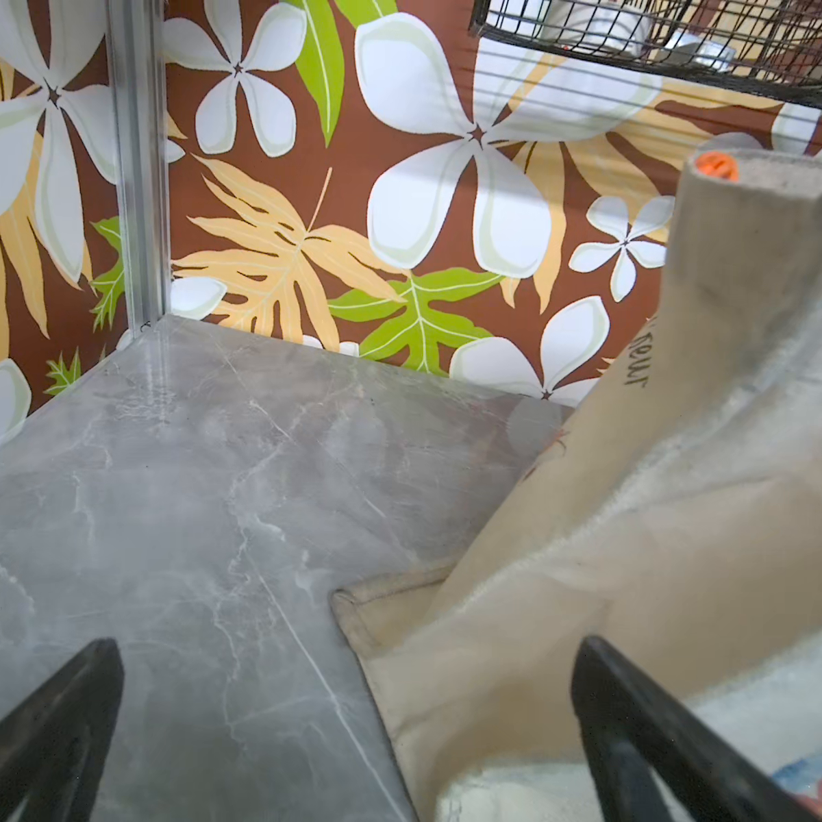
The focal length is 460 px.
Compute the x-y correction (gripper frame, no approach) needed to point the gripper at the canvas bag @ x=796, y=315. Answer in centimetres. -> You'd move 8.5 centimetres right and 6.3 centimetres up.
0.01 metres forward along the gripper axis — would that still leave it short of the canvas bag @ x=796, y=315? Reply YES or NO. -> YES
